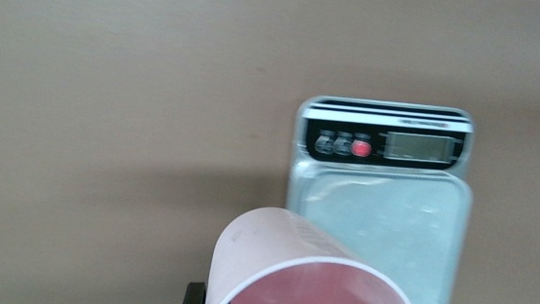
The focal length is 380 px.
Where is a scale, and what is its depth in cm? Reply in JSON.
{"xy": [378, 167], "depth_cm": 29.7}
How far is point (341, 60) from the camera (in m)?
0.302
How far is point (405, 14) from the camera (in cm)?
29.8
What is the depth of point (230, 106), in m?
0.302
